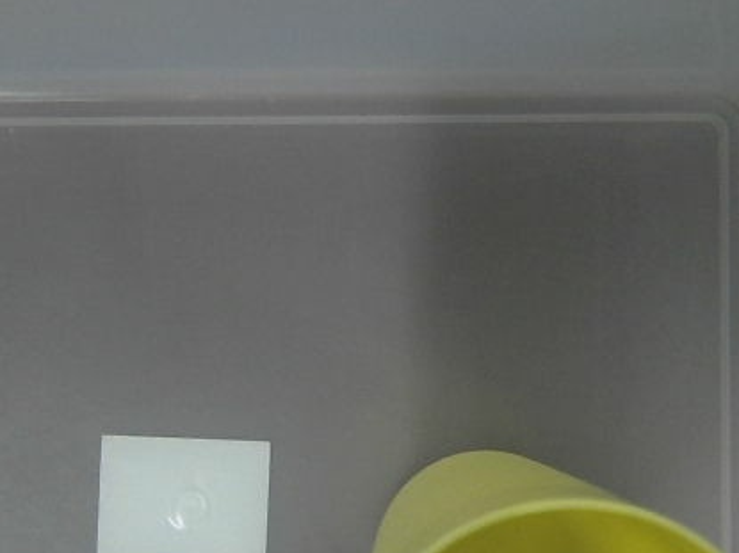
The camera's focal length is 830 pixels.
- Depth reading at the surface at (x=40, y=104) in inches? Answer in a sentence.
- The camera is separated from the surface at (x=40, y=104) by 9.2 in.
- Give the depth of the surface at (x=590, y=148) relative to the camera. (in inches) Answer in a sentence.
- The depth of the surface at (x=590, y=148) is 9.4 in.
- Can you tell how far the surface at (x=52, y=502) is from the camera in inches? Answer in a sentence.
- From the viewpoint of this photo, the surface at (x=52, y=502) is 9.2 in away.
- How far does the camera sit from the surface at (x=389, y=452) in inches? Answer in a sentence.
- The surface at (x=389, y=452) lies at roughly 9.3 in from the camera.
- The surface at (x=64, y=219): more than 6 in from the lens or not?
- yes
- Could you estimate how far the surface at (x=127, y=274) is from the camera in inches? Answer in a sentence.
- The depth of the surface at (x=127, y=274) is 9.2 in.
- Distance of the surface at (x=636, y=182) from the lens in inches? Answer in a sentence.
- From the look of it, the surface at (x=636, y=182) is 9.4 in from the camera.
